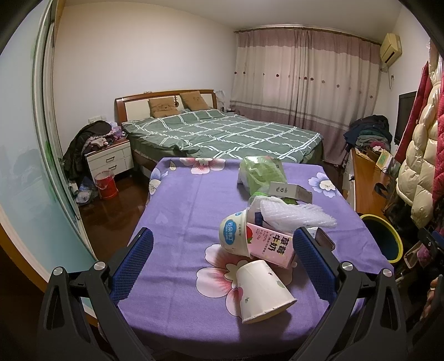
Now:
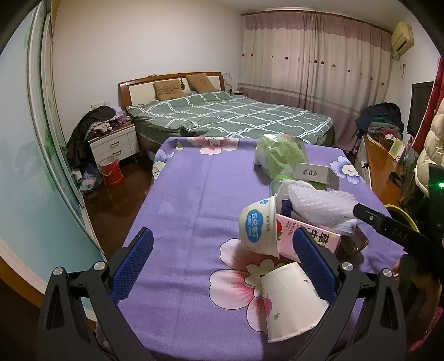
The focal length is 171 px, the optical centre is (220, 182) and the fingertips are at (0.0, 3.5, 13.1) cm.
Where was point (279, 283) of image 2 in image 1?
[249, 275]
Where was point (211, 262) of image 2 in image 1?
[198, 262]
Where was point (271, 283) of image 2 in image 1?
[243, 275]
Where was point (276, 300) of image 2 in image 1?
[246, 288]
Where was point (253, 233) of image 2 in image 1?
[229, 237]
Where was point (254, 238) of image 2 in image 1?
[229, 242]
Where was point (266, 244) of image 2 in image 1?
[239, 246]
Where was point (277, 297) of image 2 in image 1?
[247, 286]
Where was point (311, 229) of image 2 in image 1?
[274, 234]
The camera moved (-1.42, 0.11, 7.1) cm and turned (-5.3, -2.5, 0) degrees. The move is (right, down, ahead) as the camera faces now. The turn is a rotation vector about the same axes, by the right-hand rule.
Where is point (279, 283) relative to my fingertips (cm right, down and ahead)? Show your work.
In image 1: (249, 275)
Lens distortion: too large to triangulate
Depth: about 15.5 cm
Right of the camera: about 6.5 cm
Down from the camera: about 11.0 cm
From the fingertips = (right, down, depth) - fingertips = (6.5, 11.0, 15.5) - (0.0, 3.5, 13.1) = (6.5, 7.5, 2.4) cm
If I closed now, would that point be between the fingertips? no
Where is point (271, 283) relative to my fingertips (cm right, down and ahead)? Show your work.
In image 1: (243, 275)
Lens distortion: too large to triangulate
Depth: about 16.2 cm
Right of the camera: about 5.8 cm
Down from the camera: about 11.4 cm
From the fingertips = (right, down, depth) - fingertips = (5.8, 11.4, 16.2) - (0.0, 3.5, 13.1) = (5.8, 7.9, 3.1) cm
If I closed now, would that point be between the fingertips? no
